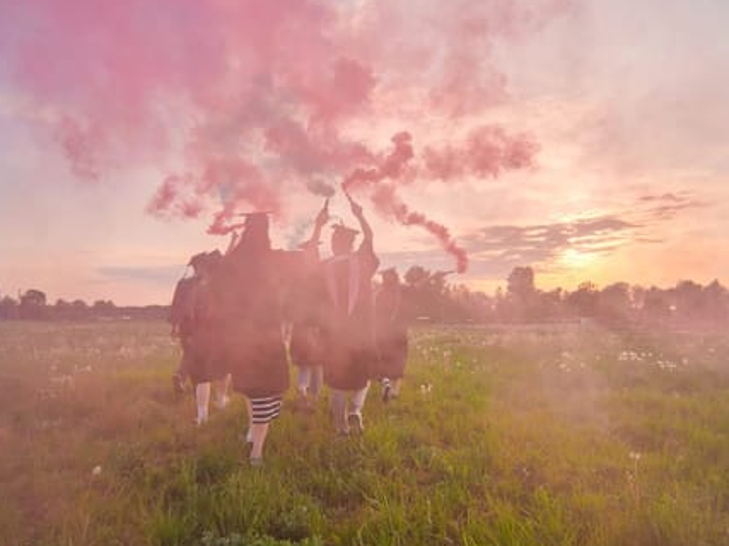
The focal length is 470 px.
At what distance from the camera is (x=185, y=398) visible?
10457 millimetres

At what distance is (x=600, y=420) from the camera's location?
8930mm

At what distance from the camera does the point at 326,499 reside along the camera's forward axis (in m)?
5.47

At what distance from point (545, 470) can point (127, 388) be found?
9.43m

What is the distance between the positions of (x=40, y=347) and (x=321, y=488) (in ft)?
75.9

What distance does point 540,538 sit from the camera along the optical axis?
14.1 ft

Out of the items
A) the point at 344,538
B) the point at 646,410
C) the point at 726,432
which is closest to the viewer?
the point at 344,538

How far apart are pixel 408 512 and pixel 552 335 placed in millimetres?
32162

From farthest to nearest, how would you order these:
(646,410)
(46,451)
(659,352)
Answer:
(659,352), (646,410), (46,451)

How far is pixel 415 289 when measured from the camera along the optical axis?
11309mm

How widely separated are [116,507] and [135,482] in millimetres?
983

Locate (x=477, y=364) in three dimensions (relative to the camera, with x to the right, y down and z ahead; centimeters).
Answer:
(372, 306, 1605)

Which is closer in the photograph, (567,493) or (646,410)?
(567,493)

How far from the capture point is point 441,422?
336 inches

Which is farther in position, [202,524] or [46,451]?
[46,451]

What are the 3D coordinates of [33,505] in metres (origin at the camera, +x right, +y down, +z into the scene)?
(-3.61, 2.54, 5.08)

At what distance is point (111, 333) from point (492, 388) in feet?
107

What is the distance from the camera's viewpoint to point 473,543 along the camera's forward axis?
400 centimetres

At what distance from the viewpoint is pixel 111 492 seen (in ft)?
17.7

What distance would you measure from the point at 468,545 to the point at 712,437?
18.8 ft

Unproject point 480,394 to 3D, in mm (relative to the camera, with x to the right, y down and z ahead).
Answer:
(2573, 2737, 10778)

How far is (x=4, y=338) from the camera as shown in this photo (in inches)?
1109

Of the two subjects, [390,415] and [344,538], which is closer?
[344,538]
